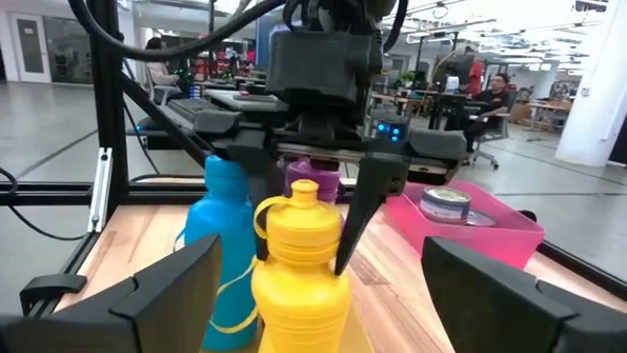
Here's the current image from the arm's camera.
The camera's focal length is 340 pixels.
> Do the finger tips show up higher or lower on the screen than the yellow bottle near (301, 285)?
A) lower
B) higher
B
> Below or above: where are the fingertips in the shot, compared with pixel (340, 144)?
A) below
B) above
A
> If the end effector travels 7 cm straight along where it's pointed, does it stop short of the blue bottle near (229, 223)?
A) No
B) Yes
B
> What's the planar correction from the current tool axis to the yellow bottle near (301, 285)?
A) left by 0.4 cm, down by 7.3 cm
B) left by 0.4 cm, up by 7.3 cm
A
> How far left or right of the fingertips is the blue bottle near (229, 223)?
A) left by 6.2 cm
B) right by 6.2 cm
A
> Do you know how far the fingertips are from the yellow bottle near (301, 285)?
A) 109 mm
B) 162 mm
A
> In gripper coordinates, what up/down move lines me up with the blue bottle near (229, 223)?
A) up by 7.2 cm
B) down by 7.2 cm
B
